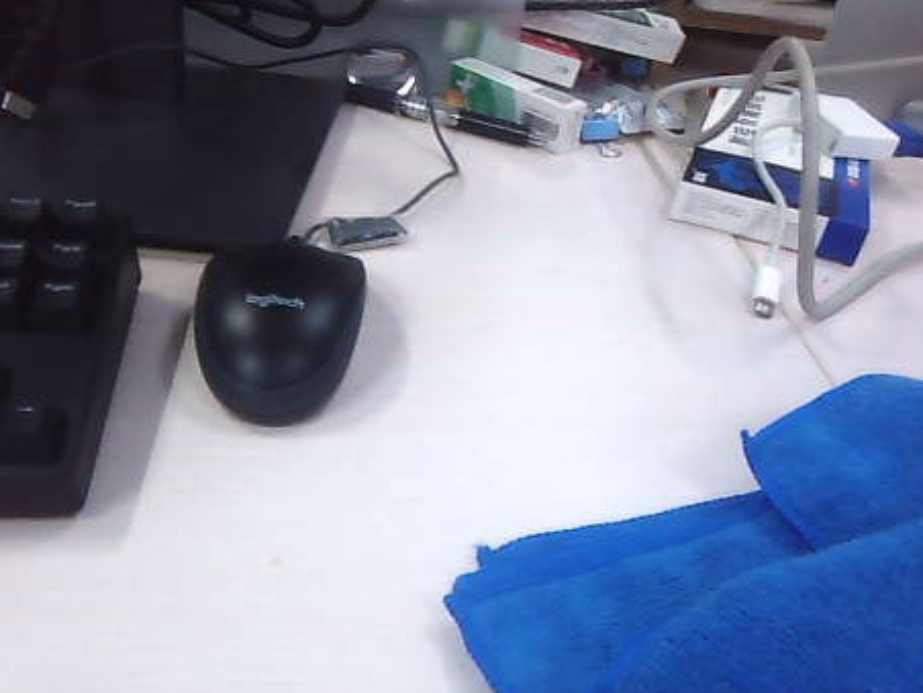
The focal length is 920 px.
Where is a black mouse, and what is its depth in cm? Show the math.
Position in the image: (280, 309)
Edge pixels: (195, 311), (351, 350)
Span in pixels = sqrt((351 - 195)**2 + (350 - 311)**2) = 161 px
Actual span ~ 5.7 cm
Distance = focal length * actual span / span in pixels = 920 * 5.7 / 161 = 32.6 cm
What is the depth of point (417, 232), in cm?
45.6
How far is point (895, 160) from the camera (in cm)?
60.7
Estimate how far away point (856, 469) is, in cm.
29.6
